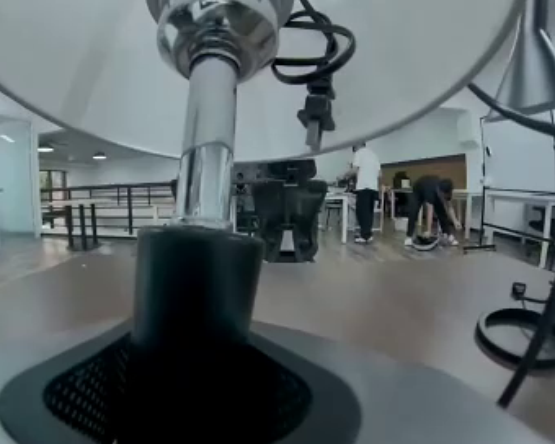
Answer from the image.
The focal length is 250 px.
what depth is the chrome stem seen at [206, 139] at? 7.4 cm
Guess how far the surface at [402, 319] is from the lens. 35.1 cm
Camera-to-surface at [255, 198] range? 176.9 cm
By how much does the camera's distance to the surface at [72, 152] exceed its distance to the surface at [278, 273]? 288.1 cm
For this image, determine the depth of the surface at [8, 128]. 234.1 cm
